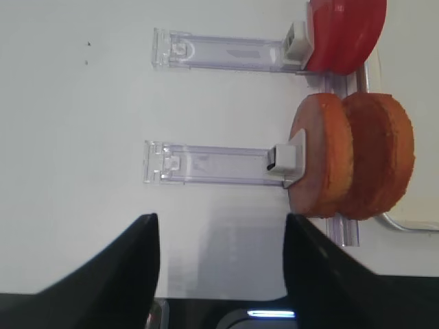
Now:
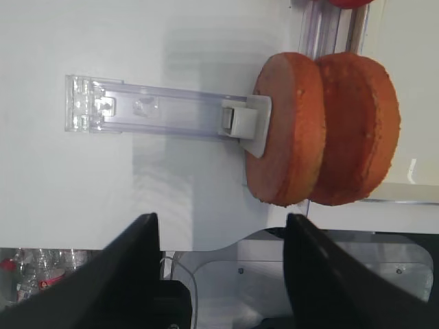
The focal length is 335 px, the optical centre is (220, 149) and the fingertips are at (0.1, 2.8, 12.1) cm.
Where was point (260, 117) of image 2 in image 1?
[298, 150]
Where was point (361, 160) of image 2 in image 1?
[387, 155]
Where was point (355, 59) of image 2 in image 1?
[363, 92]
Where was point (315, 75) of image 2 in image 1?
[334, 96]
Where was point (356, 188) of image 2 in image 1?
[391, 182]
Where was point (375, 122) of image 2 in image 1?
[390, 122]
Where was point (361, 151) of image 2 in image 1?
[385, 149]
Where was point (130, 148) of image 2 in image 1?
[191, 196]
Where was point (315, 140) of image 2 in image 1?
[344, 144]
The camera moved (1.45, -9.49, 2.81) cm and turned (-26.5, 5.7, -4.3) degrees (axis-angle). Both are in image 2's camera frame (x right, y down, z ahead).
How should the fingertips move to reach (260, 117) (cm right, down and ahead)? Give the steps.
Same point in image 1: (298, 150)
Lens distortion: small
With the camera's turn undone = (298, 150) rotated by (26.5, -5.7, 4.3) degrees = (276, -10)
Disparity in y = -10 − 117 = -127 px
Pixels from centre = -10 − 149 = -159 px
Depth = (focal length × move down − pixels from centre × move ahead) / disparity = (335 × (-9.49) − (-159) × 2.81) / (-127) = (-3179.15 − (-446.79)) / (-127) = -2732.36 / (-127) = 21.5 cm
Right of the camera = (x − centre x) × depth / focal length = (260 − 220) × 21.5 / 335 = 2.6 cm
Down from the camera = (y − centre y) × depth / focal length = (117 − 149) × 21.5 / 335 = -2.1 cm
Offset = (right, down, depth) − fingertips = (2.6, -2.1, 21.5) − (0.1, 2.8, 12.1) = (2.5, -4.9, 9.4) cm
Would closing now pinch that exact spot? no
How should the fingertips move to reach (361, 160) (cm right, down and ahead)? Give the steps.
Same point in image 1: (387, 155)
Lens distortion: small
With the camera's turn undone = (387, 155) rotated by (26.5, -5.7, 4.3) degrees = (365, 6)
Disparity in y = 6 − 160 = -154 px
Pixels from centre = 6 − 149 = -143 px
Depth = (focal length × move down − pixels from centre × move ahead) / disparity = (335 × (-9.49) − (-143) × 2.81) / (-154) = (-3179.15 − (-401.83)) / (-154) = -2777.32 / (-154) = 18.0 cm
Right of the camera = (x − centre x) × depth / focal length = (361 − 220) × 18.0 / 335 = 7.6 cm
Down from the camera = (y − centre y) × depth / focal length = (160 − 149) × 18.0 / 335 = 0.6 cm
Offset = (right, down, depth) − fingertips = (7.6, 0.6, 18.0) − (0.1, 2.8, 12.1) = (7.5, -2.2, 5.9) cm
Would closing now pinch that exact spot? no
